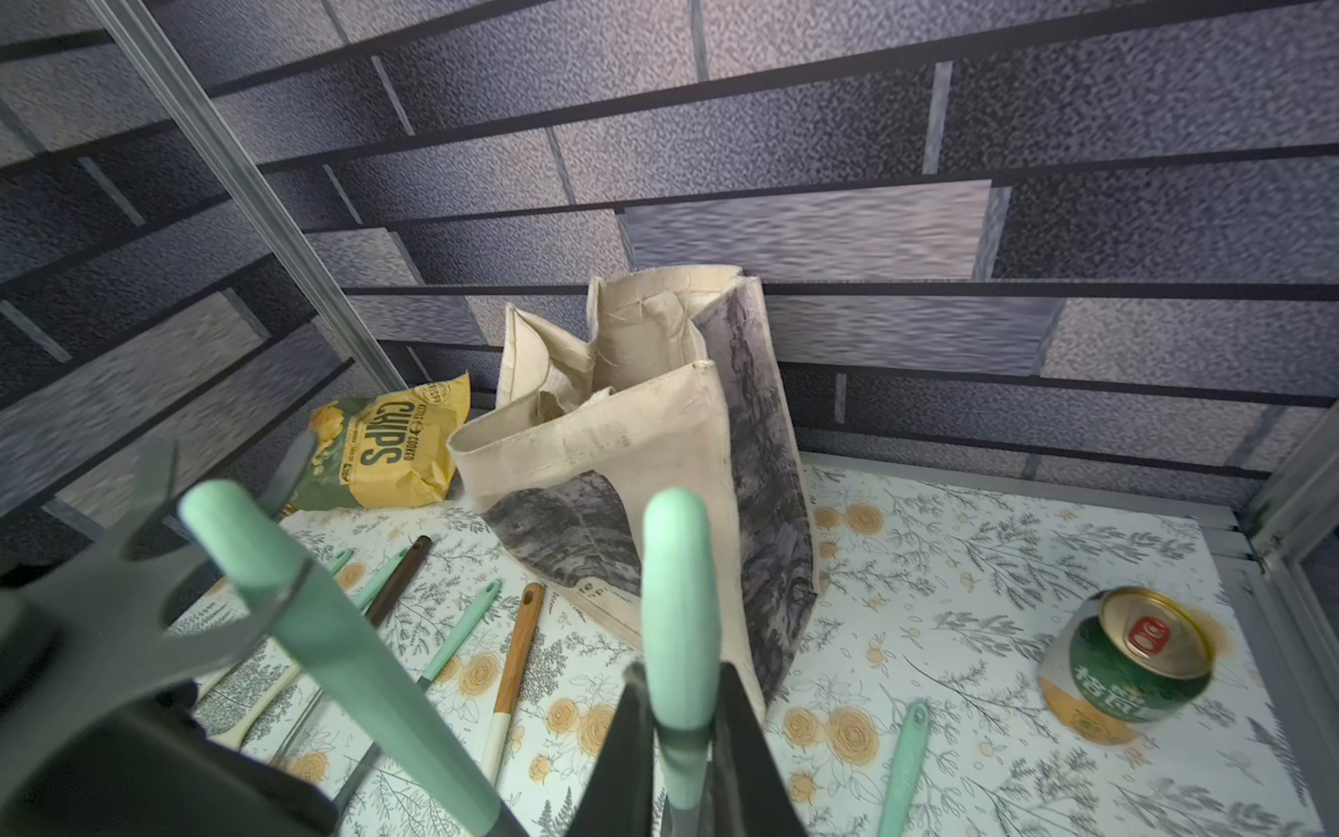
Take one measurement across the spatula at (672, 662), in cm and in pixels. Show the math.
True size ≈ 1.2 cm
Opposite edges: (644, 663), (719, 661)
Size in pixels = √((719 - 644)² + (663 - 661)²) = 75 px
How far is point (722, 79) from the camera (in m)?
0.402
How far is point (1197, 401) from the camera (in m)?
0.425
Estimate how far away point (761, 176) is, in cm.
44.1
